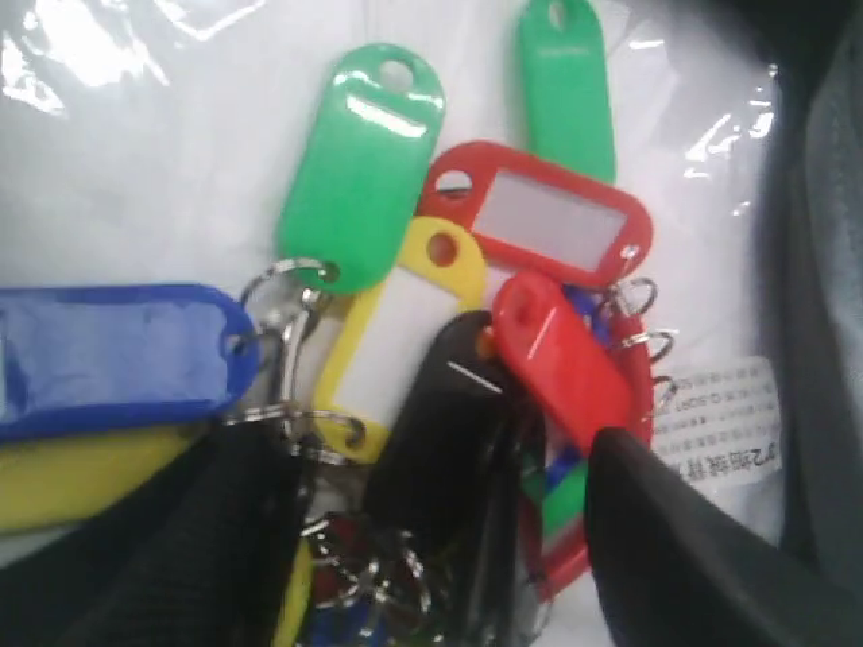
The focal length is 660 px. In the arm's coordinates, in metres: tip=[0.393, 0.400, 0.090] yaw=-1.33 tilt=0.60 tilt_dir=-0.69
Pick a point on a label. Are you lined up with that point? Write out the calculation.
Label: at (718, 434)
Spot straight below the gripper: (427, 471)
Offset right in the picture ≈ 0.069 m
Offset up in the picture ≈ 0.002 m
Picture right, in the arm's axes = (cos(yaw), sin(yaw)) = (cos(-1.33), sin(-1.33)) = (0.238, -0.971)
Picture up, in the arm's axes = (-sin(yaw), cos(yaw)) = (0.971, 0.238)
Move = offset right × picture right + offset up × picture up = 0.069 × (0.238, -0.971) + 0.002 × (0.971, 0.238) = (0.018, -0.067) m
Goal = tip + move = (0.393, 0.400) + (0.018, -0.067) = (0.411, 0.333) m
Distance to move = √(0.018² + (-0.067)²) = 0.069 m
Lined up (within 0.02 m)? 0.069 ≥ 0.02, so no
